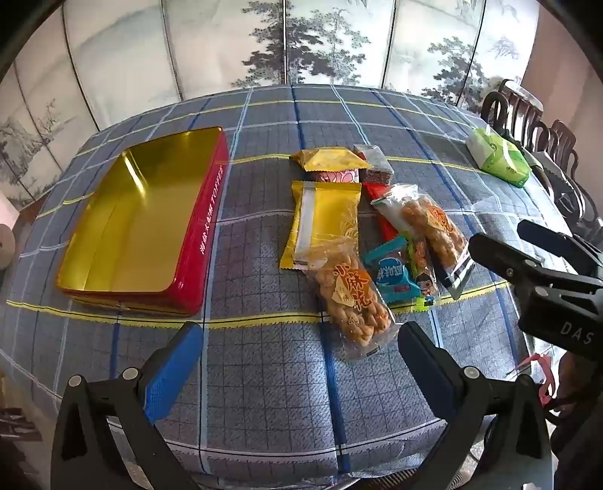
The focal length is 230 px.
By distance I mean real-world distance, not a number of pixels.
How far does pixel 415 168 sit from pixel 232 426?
0.374 m

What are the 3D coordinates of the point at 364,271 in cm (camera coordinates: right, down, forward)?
(5.1, 1.2, 17.9)

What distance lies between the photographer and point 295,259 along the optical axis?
20.5cm

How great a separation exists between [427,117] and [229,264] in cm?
54.2

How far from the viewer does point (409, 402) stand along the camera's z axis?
141 millimetres

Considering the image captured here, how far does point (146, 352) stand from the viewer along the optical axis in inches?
6.47

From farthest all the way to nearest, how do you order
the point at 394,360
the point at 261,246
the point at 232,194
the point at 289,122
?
1. the point at 289,122
2. the point at 232,194
3. the point at 261,246
4. the point at 394,360

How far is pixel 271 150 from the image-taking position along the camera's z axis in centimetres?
30.7

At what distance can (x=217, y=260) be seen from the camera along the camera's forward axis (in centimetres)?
21.4

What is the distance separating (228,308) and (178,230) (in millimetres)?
115

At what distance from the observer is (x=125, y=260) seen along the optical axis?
21.5 cm

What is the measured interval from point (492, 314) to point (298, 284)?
0.697 feet

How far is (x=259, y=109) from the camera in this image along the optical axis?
1.285 ft

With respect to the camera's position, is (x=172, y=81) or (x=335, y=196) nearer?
(x=335, y=196)

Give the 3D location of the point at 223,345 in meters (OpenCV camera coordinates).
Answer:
(-0.062, 0.071, 0.171)

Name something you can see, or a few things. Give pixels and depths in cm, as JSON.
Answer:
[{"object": "blue checked cloth", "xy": [264, 396], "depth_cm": 14.7}, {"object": "teal packet", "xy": [392, 279], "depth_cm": 18.1}, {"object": "red toffee tin", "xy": [196, 241], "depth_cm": 18.2}]

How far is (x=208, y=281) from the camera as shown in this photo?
0.663 ft

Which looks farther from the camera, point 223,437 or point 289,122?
point 289,122
